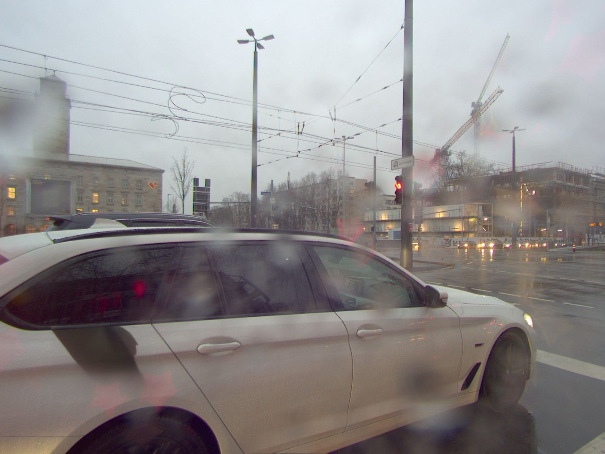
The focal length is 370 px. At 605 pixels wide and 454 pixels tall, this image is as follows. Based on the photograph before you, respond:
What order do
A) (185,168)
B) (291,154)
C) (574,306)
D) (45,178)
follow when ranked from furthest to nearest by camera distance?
(45,178), (291,154), (185,168), (574,306)

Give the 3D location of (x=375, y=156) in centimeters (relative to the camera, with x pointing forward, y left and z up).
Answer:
(1520, -296, 273)

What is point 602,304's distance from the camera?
763 cm

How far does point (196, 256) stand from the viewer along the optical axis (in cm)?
207

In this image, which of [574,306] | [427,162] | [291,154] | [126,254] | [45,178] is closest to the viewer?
[126,254]

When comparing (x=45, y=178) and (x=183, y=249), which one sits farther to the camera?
(x=45, y=178)

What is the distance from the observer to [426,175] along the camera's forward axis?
14505 millimetres

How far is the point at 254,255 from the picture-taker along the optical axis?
90.8 inches

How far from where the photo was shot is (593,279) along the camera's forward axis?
38.8 ft

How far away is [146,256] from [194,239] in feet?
0.86

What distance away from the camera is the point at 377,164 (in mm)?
15159

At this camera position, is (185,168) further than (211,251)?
Yes

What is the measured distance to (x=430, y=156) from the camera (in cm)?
1445

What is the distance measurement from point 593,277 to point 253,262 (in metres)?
13.5

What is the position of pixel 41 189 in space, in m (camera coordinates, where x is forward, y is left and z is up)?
(45.35, 32.39, 4.49)

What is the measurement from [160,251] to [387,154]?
46.4ft

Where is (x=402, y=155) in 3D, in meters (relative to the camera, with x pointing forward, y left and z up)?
(14.79, -3.92, 2.71)

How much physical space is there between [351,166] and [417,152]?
2.56m

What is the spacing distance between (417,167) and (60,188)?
47.5 m

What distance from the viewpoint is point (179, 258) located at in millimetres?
2022

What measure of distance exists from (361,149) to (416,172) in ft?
7.63

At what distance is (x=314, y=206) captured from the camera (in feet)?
174

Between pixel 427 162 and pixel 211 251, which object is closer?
pixel 211 251
